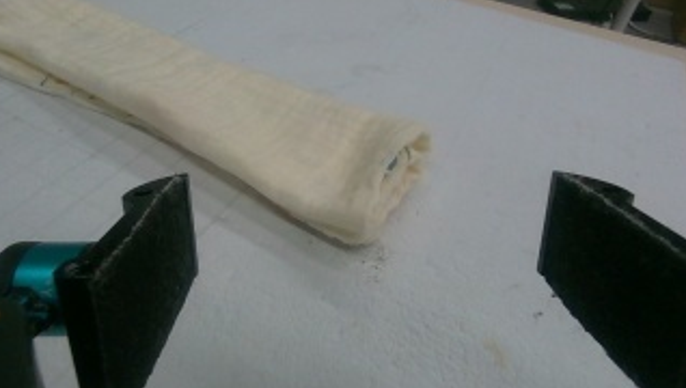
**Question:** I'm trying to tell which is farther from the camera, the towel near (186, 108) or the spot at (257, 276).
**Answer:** the towel near (186, 108)

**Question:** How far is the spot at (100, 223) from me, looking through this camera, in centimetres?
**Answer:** 19.9 cm

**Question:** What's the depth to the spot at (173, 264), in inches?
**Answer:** 3.6 in

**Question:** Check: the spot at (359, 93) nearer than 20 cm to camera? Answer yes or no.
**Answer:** no

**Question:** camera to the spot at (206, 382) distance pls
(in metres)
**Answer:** 0.156 m

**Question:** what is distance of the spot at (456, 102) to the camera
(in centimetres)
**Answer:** 29.0 cm

